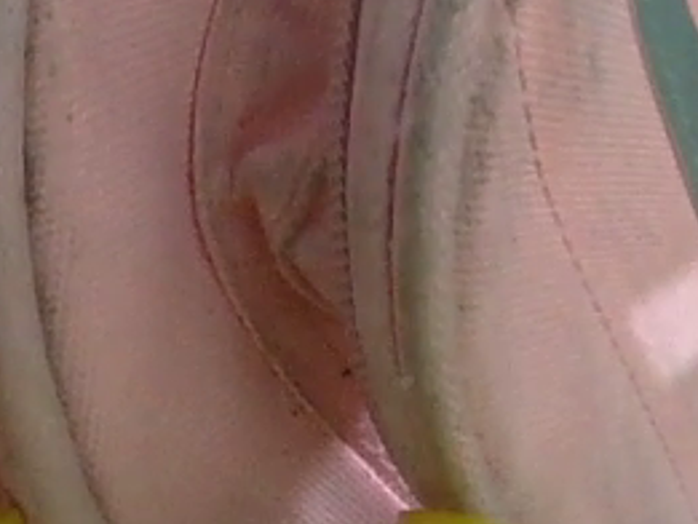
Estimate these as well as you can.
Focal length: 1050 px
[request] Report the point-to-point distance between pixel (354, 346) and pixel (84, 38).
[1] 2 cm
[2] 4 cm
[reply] [2]
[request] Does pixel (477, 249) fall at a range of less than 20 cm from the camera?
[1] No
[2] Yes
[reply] [2]
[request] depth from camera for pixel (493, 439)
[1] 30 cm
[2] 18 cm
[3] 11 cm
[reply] [3]
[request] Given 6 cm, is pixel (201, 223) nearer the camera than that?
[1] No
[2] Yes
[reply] [1]
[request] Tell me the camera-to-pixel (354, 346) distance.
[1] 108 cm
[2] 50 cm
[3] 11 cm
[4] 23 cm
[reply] [3]
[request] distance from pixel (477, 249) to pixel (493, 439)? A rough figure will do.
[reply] 2 cm
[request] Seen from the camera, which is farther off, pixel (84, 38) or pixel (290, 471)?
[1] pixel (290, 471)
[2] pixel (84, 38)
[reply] [1]
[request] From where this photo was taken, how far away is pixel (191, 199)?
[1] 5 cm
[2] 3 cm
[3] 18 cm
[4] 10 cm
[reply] [4]
